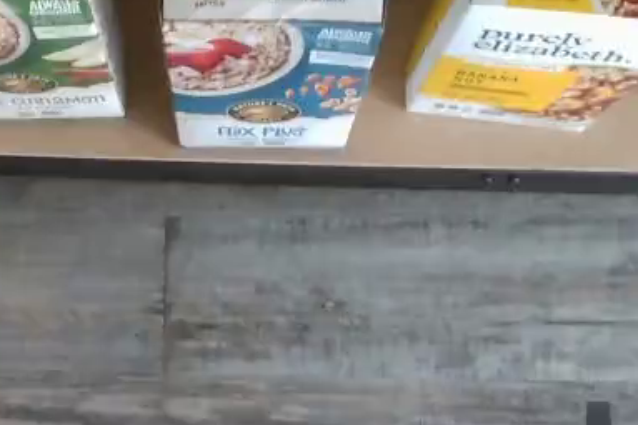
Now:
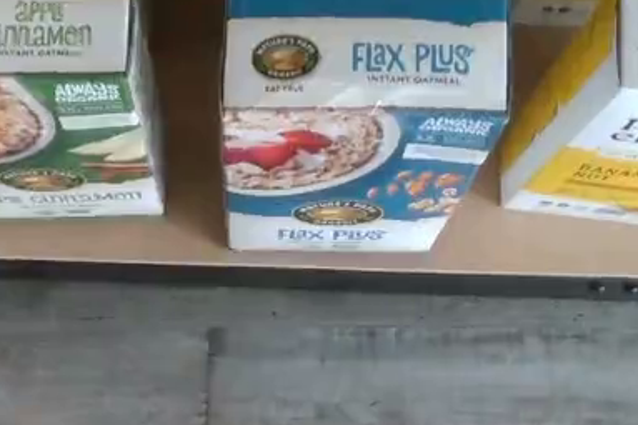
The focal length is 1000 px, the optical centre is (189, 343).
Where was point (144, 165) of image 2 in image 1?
[104, 71]
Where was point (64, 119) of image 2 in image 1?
[37, 29]
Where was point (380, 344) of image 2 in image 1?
[310, 230]
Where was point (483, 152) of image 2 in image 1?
[370, 57]
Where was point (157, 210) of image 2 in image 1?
[118, 113]
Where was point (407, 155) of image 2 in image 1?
[312, 60]
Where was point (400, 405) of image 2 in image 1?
[326, 282]
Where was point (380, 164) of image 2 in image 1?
[292, 68]
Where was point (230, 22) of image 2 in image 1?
out of view
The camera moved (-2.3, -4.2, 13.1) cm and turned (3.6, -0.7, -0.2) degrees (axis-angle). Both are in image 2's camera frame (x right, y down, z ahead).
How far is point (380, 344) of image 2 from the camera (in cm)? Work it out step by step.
Match in image 1: (310, 230)
Lens distortion: small
Corrected for the turn = (310, 230) rotated by (-3.6, 0.7, 0.2) degrees = (322, 294)
Disparity in x = 322 - 380 = -58 px
Pixels from centre = 322 - 189 = 133 px
Depth = (focal length * move right - pixels from centre * move ahead) / disparity = (1000 * (-2.3) - 133 * 13.1) / (-58) = (-2300 - 1742.3) / (-58) = -4042.3 / (-58) = 69.7 cm
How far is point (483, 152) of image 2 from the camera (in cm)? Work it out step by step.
Match in image 1: (370, 57)
Lens distortion: small
Corrected for the turn = (370, 57) rotated by (-3.6, 0.7, 0.2) degrees = (381, 124)
Disparity in x = 381 - 483 = -102 px
Pixels from centre = 381 - 189 = 192 px
Depth = (focal length * move right - pixels from centre * move ahead) / disparity = (1000 * (-2.3) - 192 * 13.1) / (-102) = (-2300 - 2515.2) / (-102) = -4815.2 / (-102) = 47.2 cm
